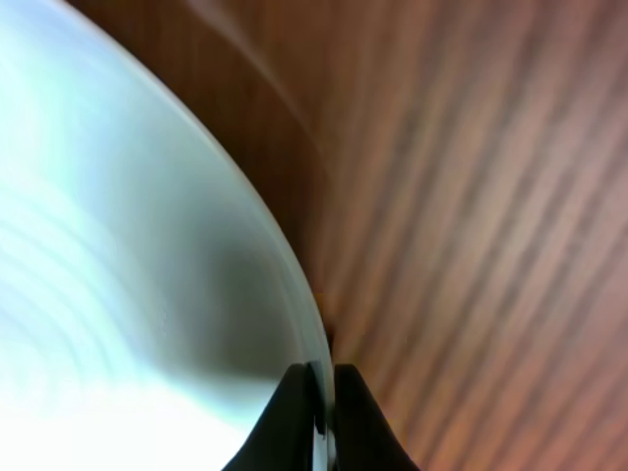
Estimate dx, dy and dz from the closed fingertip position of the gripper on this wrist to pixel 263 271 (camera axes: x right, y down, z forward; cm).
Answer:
(-1.1, -2.7, -0.8)

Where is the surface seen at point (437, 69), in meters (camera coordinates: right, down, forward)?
(0.021, -0.028, 0.071)

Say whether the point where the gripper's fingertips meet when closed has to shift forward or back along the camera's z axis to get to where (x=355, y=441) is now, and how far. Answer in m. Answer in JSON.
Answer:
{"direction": "back", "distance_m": 0.034}

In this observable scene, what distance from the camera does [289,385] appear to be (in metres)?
0.081

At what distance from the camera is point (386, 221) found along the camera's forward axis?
85 mm

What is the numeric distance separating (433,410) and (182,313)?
68 millimetres

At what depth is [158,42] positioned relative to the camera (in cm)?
7.0

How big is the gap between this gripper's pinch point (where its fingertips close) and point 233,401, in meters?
0.022

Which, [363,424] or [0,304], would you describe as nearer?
[363,424]

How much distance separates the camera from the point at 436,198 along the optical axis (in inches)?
3.22

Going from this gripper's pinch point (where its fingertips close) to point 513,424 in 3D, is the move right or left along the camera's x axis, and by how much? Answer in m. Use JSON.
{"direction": "right", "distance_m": 0.052}

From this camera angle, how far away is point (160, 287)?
0.089 metres

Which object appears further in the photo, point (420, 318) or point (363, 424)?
point (420, 318)

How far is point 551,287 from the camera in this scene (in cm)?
9.1

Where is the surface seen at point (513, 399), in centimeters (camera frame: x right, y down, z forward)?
(5.1, 4.2, 10.7)

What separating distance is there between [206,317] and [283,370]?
0.86 inches

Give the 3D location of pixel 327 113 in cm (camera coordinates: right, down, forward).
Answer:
(0.2, -2.2, 7.5)

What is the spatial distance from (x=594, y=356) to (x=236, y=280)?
0.282 ft

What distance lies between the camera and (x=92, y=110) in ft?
0.242

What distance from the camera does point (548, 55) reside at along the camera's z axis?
0.226 feet

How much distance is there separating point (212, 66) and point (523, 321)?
8.4 centimetres

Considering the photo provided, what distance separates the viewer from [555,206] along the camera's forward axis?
8.2 cm

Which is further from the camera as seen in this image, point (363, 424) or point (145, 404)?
point (145, 404)

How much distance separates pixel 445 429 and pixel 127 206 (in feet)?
0.317

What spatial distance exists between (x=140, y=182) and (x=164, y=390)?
5.2 cm
